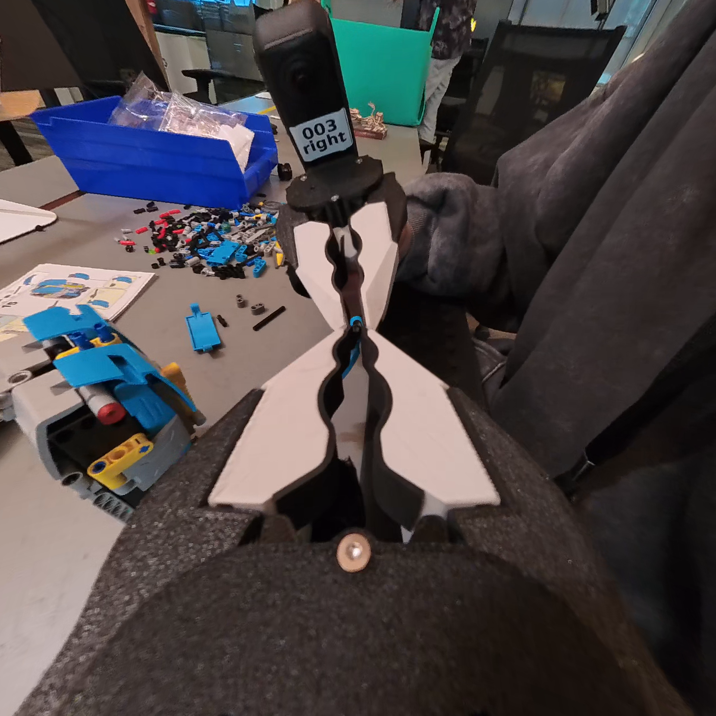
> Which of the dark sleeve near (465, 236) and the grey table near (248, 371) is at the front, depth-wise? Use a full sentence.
Of the dark sleeve near (465, 236) and the grey table near (248, 371), nearest the camera position is the grey table.
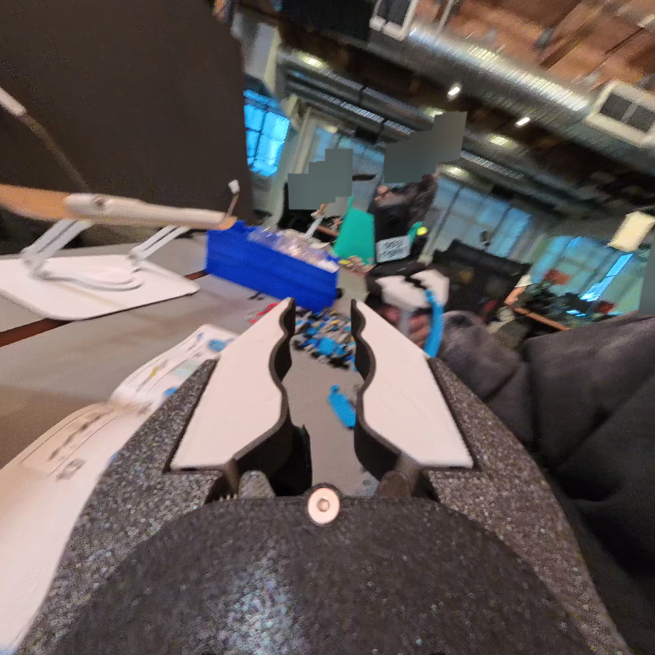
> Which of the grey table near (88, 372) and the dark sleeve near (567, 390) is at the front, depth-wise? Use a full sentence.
Of the grey table near (88, 372) and the dark sleeve near (567, 390), nearest the camera position is the grey table.
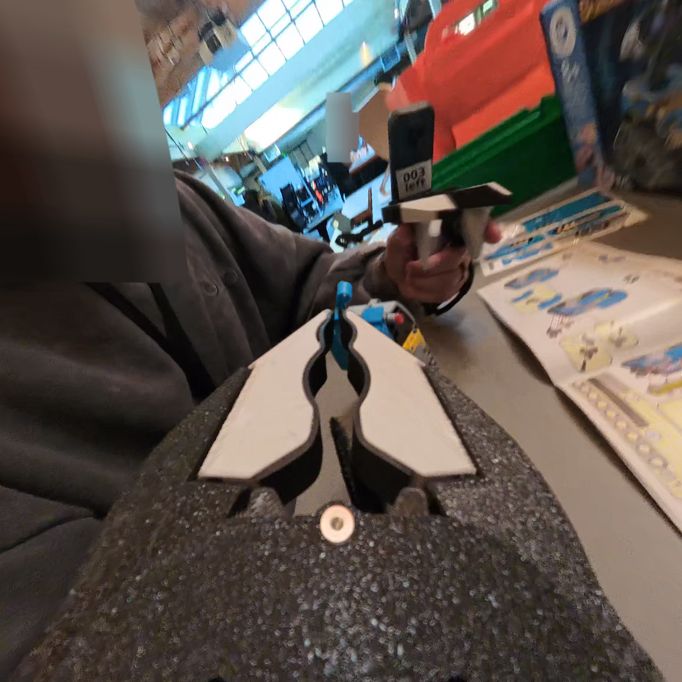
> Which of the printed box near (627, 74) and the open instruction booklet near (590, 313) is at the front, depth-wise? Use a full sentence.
Of the printed box near (627, 74) and the open instruction booklet near (590, 313), nearest the camera position is the open instruction booklet.
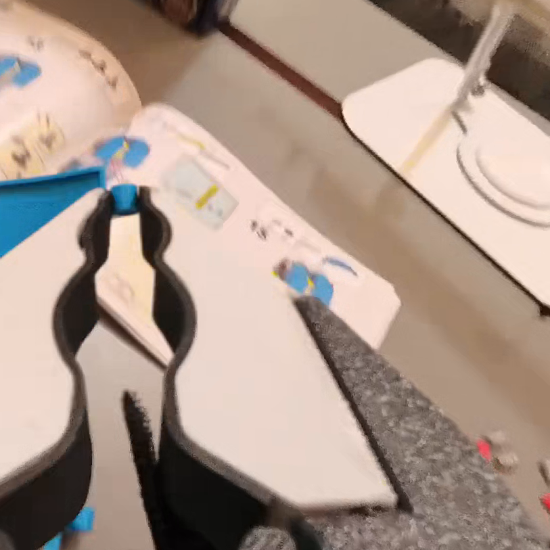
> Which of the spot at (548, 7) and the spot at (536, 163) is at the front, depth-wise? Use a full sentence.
Of the spot at (548, 7) and the spot at (536, 163), nearest the camera position is the spot at (548, 7).
